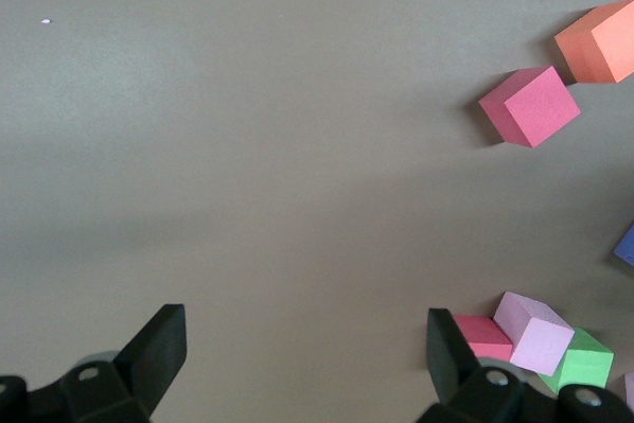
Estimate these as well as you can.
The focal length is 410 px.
In the wrist cam view, is the pink cube at pixel (531, 105) up or down from where the gripper points, and by how much?
(A) down by 0.108 metres (B) up by 0.108 metres
B
my fingertips and the orange cube at pixel (616, 38): how far apart?
(A) 0.794 metres (B) 0.227 metres (C) 0.425 metres
C
How far apart sideways are the gripper tips and the pink cube at pixel (531, 105), and in what direction?
(A) left by 0.209 metres (B) right by 0.209 metres
B
Given the gripper's current pointing direction, how far ahead of the fingertips is the pink cube at pixel (531, 105)?
(A) 0.159 metres (B) 0.257 metres
B
